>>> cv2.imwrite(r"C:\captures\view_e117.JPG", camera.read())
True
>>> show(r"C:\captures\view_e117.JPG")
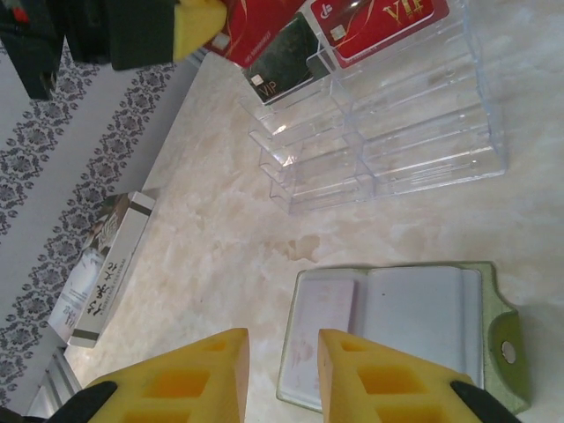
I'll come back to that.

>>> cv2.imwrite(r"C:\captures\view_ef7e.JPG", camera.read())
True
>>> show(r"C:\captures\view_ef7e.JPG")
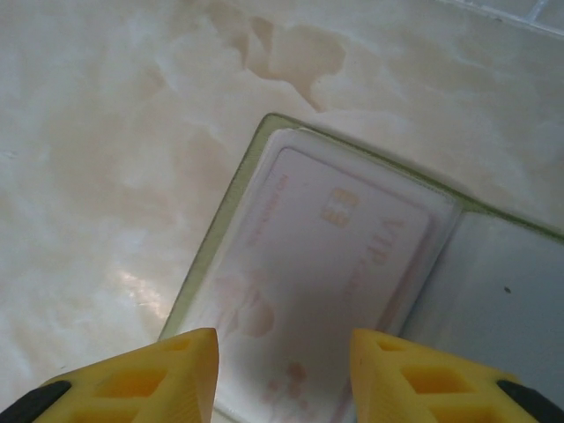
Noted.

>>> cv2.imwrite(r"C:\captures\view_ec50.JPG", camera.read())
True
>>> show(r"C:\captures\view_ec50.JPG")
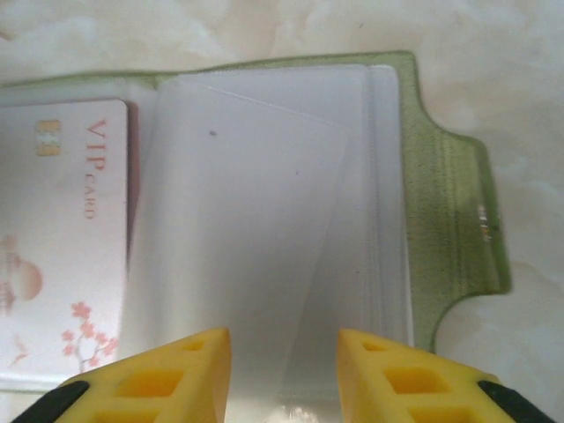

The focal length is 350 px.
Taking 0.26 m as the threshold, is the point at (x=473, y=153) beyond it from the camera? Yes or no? No
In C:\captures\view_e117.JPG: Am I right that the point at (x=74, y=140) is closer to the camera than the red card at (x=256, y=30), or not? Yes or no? No
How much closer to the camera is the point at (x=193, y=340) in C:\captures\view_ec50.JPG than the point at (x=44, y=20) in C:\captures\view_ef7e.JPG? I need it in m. 0.07 m
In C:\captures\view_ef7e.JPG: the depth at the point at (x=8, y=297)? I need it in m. Approx. 0.15 m
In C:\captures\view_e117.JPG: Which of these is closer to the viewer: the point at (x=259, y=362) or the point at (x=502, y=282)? The point at (x=502, y=282)
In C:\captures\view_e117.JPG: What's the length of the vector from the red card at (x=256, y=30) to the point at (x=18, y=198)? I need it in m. Approx. 0.65 m
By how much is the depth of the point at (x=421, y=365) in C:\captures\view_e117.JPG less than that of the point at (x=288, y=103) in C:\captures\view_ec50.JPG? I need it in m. 0.04 m
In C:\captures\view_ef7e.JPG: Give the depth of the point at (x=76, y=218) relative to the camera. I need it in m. Approx. 0.14 m
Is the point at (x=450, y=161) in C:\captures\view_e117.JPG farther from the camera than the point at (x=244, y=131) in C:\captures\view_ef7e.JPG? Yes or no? Yes
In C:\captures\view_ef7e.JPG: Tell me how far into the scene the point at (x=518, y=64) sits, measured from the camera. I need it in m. Approx. 0.12 m
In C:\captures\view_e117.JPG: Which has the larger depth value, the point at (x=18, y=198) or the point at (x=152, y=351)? The point at (x=18, y=198)
